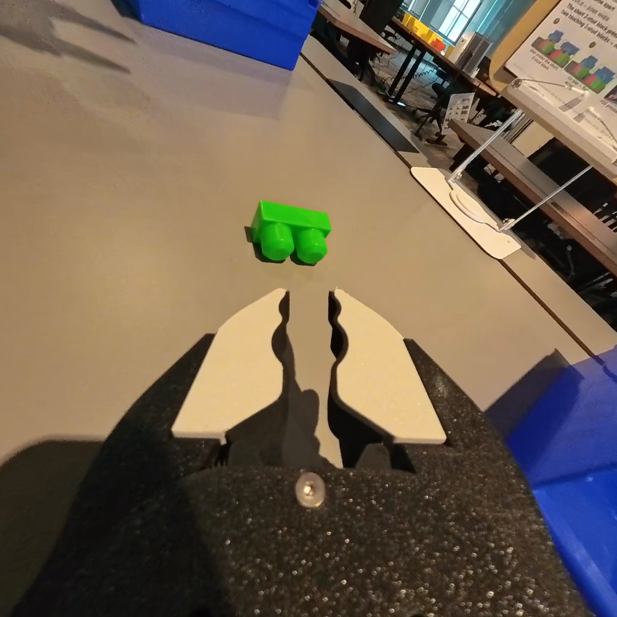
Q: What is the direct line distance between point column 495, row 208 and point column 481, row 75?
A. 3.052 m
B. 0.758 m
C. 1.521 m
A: A.
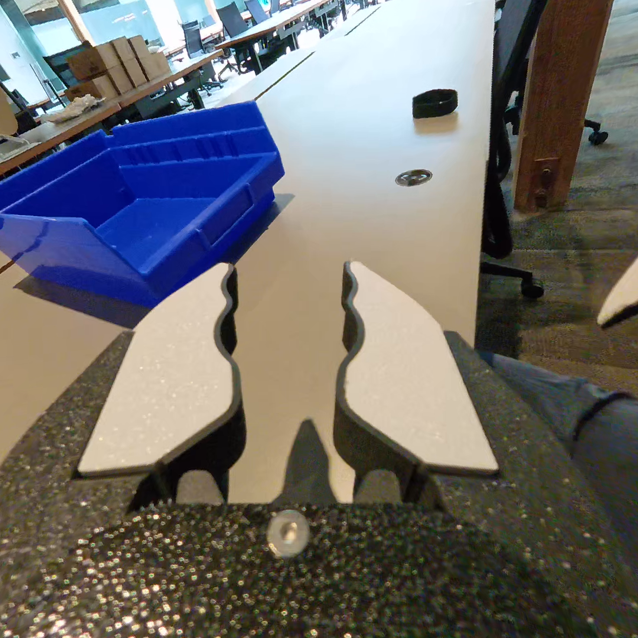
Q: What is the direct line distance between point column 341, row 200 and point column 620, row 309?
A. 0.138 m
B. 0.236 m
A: B.
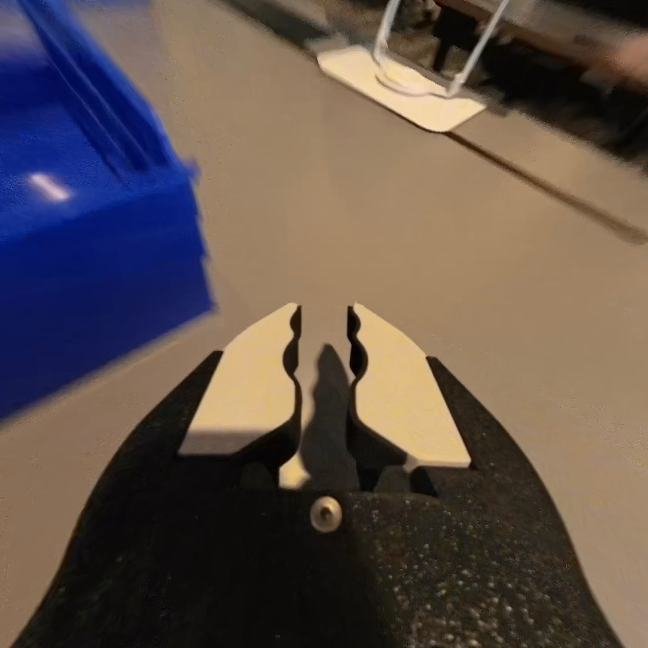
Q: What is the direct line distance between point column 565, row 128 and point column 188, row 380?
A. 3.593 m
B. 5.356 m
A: A.
